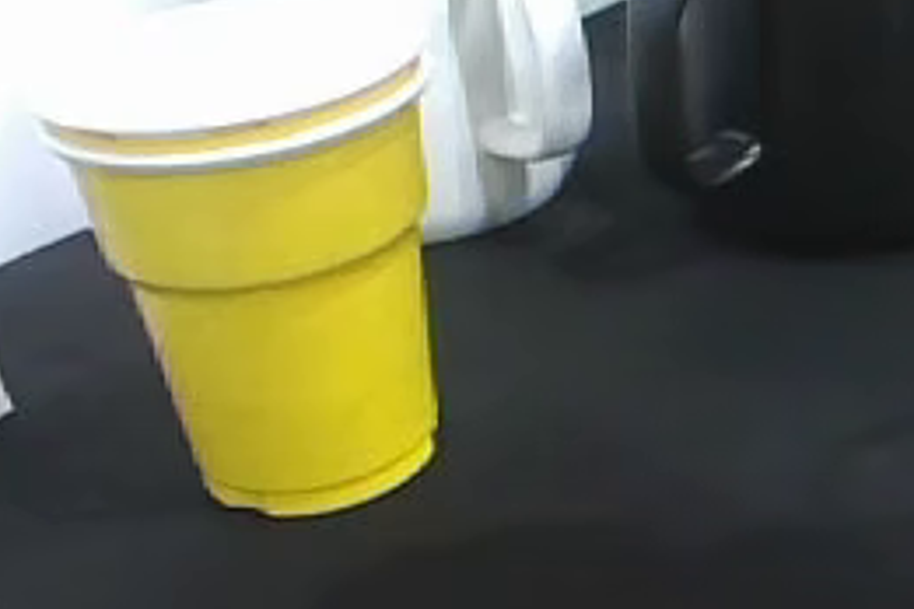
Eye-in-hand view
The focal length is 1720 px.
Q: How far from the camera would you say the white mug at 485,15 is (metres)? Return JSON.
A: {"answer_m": 0.418}
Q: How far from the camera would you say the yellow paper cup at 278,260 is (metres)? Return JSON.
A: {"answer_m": 0.301}
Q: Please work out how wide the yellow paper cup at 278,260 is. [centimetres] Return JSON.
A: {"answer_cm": 5.6}
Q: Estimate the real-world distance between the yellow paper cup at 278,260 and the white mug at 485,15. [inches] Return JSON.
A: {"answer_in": 5.6}
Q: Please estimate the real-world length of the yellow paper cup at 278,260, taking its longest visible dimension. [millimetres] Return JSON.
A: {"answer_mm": 101}
